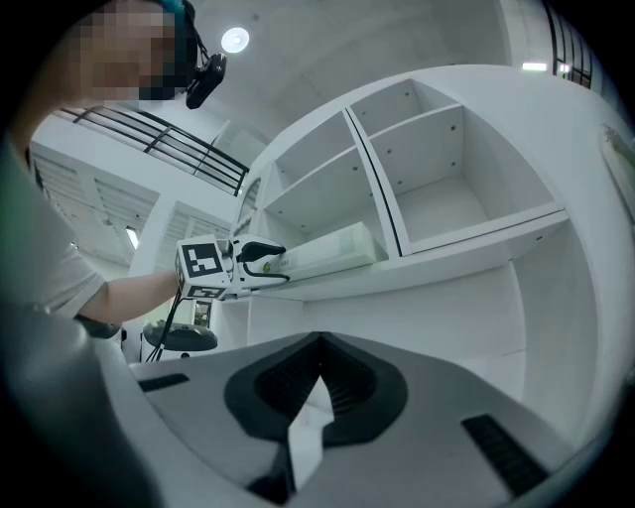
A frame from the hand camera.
**Question:** From the camera, how far is the surface at <428, 325>?
**Answer:** 12.5 inches

**Question:** How much distance separates the camera from the surface at <280, 198>?
**Answer:** 19.4 inches

**Question:** distance from camera to the surface at <328, 259>?
**Answer:** 9.6 inches

